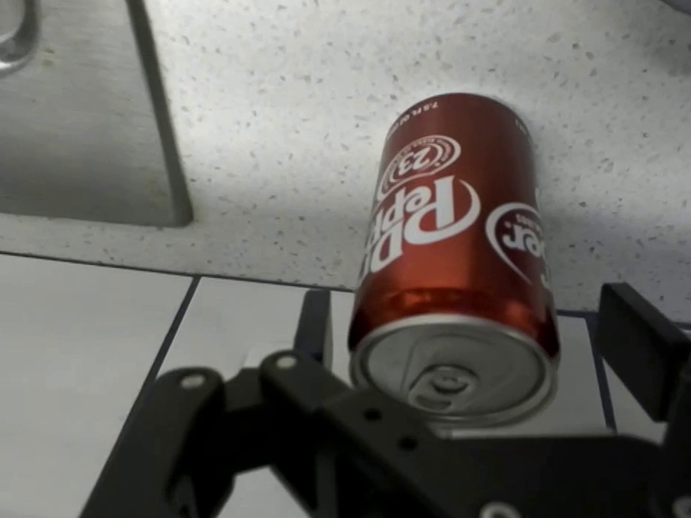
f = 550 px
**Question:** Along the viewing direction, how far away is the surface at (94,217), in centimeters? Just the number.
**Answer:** 27.1

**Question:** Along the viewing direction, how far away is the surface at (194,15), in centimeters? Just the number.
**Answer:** 19.2

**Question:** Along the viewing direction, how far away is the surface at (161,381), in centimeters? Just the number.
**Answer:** 11.1

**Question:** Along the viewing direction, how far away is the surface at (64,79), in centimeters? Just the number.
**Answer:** 21.6

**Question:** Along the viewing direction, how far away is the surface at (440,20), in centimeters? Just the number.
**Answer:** 17.9

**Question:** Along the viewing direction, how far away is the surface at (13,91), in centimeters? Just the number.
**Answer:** 22.5

